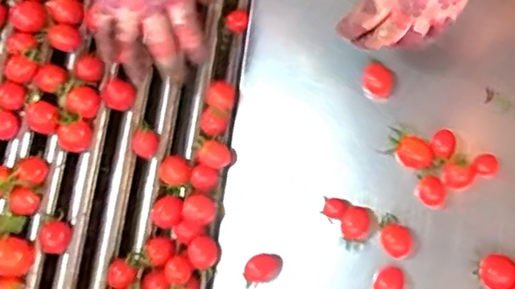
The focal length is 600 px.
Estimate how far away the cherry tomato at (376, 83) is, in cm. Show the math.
Edges: (378, 62), (378, 99)
Real size ~ 3.7 cm
Size in pixels = 99 - 62 = 37 px
Distance from the camera = focal length * real size / size in pixels = 600 * 3.7 / 37 = 60.0 cm
